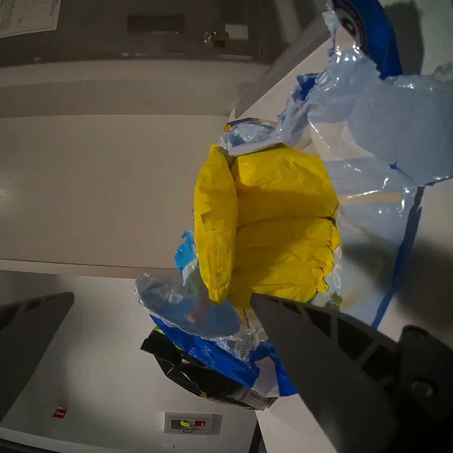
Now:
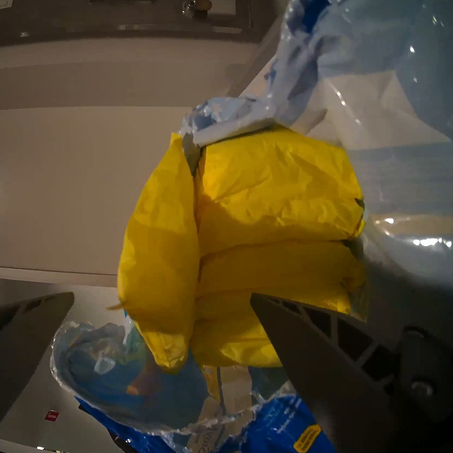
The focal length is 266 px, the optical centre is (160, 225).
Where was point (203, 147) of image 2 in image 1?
[235, 157]
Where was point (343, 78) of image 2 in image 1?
[320, 124]
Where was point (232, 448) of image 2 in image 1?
[263, 352]
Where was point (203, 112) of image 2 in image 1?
[234, 132]
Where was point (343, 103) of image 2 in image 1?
[320, 137]
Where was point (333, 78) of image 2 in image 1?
[315, 124]
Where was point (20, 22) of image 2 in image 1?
[65, 44]
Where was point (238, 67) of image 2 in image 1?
[248, 84]
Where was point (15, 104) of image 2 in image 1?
[43, 111]
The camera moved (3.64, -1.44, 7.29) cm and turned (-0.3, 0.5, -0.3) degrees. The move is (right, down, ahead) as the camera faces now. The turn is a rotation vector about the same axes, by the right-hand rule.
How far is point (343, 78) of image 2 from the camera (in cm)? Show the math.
Same point in image 1: (320, 124)
Lens distortion: too large to triangulate
Estimated depth ≈ 6.8 cm
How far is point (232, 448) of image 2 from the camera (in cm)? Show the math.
Same point in image 1: (263, 352)
Lens distortion: too large to triangulate
Estimated depth ≈ 11.1 cm
